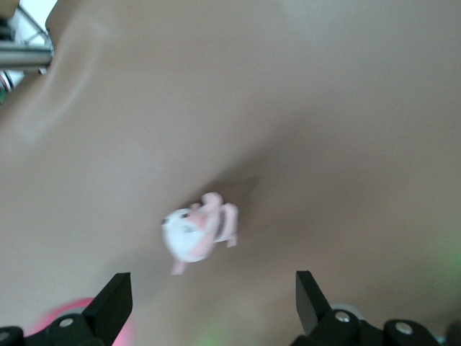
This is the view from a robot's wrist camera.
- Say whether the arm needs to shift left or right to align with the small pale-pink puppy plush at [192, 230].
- left
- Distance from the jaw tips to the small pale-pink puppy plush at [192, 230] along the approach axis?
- 37.3 cm
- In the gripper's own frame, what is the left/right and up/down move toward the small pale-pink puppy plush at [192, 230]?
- left: 6.3 cm; down: 9.4 cm
